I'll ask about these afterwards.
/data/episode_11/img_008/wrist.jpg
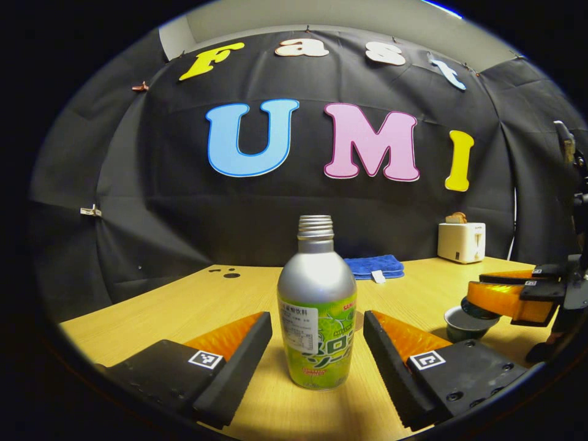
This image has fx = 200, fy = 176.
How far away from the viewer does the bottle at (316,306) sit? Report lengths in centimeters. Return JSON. {"answer_cm": 12.9}
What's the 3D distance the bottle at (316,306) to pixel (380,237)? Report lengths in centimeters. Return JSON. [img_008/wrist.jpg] {"answer_cm": 58.0}
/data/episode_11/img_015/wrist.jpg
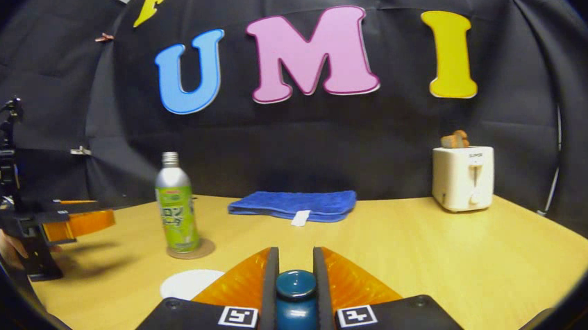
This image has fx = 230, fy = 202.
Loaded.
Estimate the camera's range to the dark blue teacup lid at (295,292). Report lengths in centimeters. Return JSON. {"answer_cm": 9.3}
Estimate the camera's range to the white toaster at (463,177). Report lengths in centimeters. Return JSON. {"answer_cm": 40.3}
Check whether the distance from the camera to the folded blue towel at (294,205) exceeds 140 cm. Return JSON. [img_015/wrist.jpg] {"answer": false}
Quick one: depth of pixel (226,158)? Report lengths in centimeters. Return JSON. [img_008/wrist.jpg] {"answer_cm": 57.6}
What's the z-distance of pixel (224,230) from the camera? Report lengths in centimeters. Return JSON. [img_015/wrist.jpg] {"answer_cm": 50.7}
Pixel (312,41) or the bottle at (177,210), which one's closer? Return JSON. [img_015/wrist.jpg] {"answer": "bottle at (177,210)"}
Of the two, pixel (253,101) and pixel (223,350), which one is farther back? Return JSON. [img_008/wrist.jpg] {"answer": "pixel (253,101)"}
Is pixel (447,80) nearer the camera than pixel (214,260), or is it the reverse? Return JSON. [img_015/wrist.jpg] {"answer": "pixel (214,260)"}
